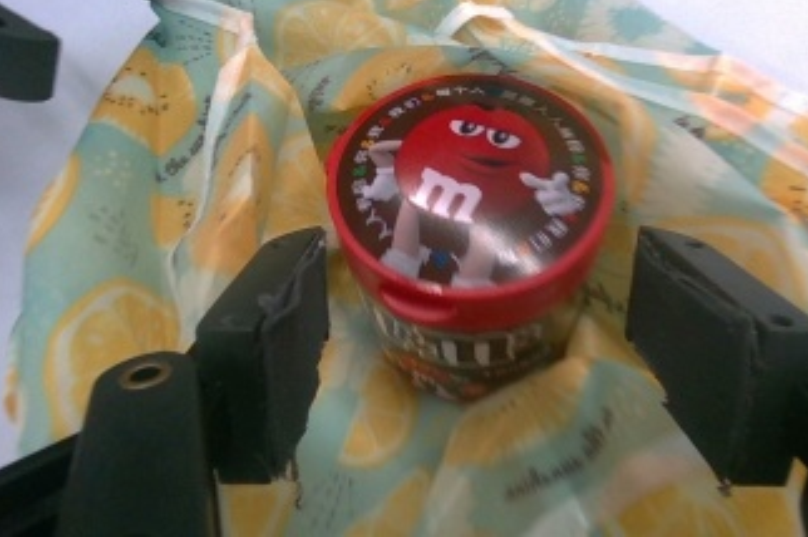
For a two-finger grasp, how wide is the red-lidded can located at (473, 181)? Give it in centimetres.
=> About 6 centimetres.
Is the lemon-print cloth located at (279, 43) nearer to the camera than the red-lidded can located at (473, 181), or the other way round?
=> The red-lidded can is the nearer one.
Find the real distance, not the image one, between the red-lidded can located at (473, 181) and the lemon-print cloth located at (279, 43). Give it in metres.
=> Around 0.12 metres.
